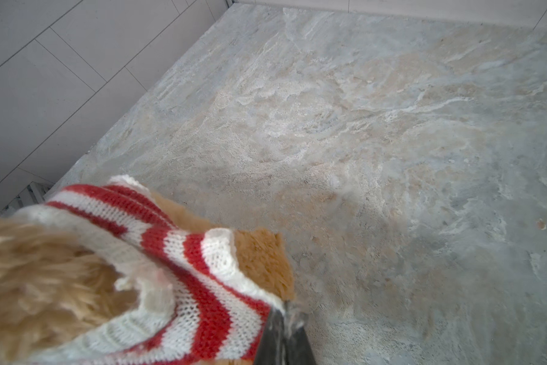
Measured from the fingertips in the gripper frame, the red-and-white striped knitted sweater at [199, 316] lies 3.9 cm to the left, 0.9 cm down and 0.6 cm forward.
